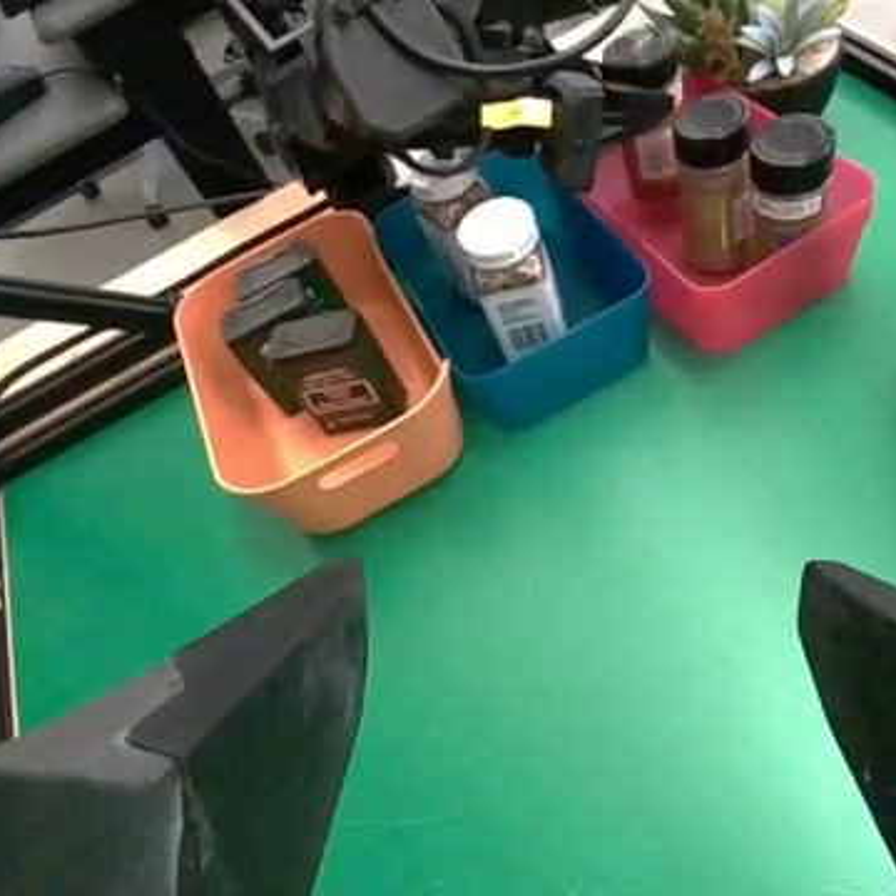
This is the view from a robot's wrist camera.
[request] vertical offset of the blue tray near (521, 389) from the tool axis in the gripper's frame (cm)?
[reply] down: 7.7
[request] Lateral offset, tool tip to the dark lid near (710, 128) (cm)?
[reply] right: 10.1
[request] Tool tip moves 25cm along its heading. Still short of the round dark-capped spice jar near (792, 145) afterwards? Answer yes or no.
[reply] Yes
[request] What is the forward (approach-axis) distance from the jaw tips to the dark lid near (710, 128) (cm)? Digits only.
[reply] 39.6
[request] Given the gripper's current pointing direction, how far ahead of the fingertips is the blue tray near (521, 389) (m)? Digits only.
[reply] 0.366
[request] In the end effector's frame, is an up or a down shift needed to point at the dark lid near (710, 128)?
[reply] up
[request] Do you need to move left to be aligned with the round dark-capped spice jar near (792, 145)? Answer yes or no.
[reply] No
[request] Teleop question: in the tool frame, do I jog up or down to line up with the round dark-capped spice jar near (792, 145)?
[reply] up
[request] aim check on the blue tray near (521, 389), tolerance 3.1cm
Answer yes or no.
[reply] No
